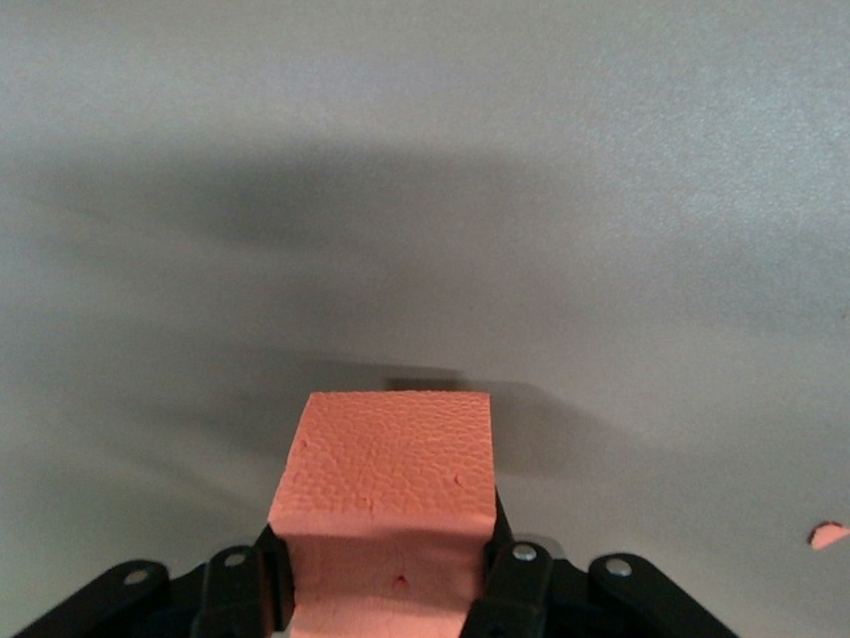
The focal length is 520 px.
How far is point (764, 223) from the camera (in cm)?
16.1
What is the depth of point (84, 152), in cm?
20.5
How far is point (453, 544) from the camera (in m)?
0.123
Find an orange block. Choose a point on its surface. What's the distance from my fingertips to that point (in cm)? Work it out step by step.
Where the fingertips would meet: at (394, 508), depth ≈ 16.4 cm
Orange block: at (381, 512), depth ≈ 12.1 cm
Ahead = object depth - fingertip depth = 12.1 - 16.4 = -4.3 cm
Right of the fingertips ≈ 0.0 cm
Down from the fingertips ≈ -1.4 cm
Total distance = √(ahead² + right² + down²) = √((-4.3)² + 0.0² + (-1.4)²) = 4.5 cm
